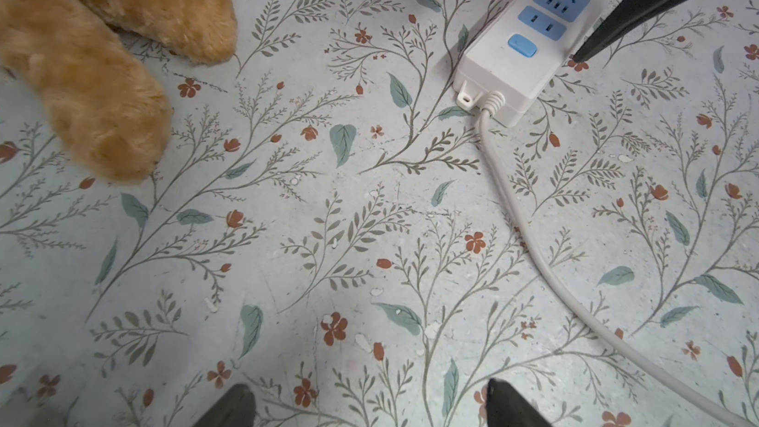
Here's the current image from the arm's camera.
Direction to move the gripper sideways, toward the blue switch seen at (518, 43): right.
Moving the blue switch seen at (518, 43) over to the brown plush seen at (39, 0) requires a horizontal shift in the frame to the left.
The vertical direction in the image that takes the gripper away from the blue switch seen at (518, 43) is down.
